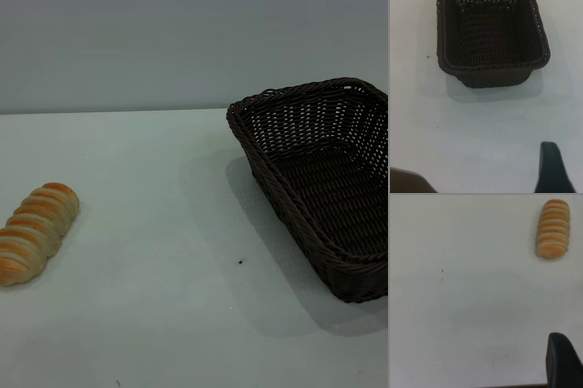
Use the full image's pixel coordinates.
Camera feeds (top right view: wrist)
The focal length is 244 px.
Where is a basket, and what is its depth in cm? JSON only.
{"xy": [492, 44], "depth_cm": 57.4}
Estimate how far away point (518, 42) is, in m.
0.579
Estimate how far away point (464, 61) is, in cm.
54.3
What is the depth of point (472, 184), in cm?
41.7
